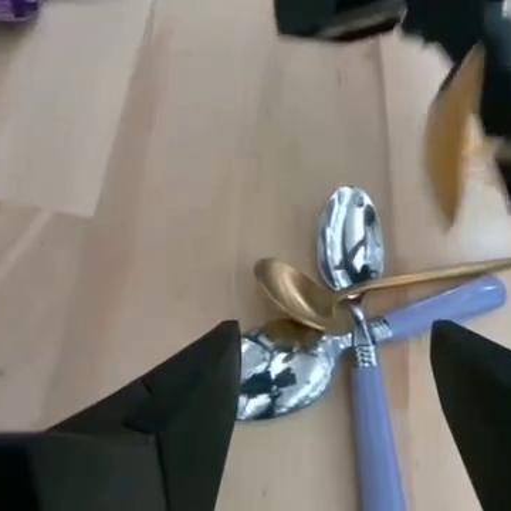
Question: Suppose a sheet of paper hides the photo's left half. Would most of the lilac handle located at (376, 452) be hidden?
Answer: No

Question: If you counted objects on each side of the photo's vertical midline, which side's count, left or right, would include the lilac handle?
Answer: Right

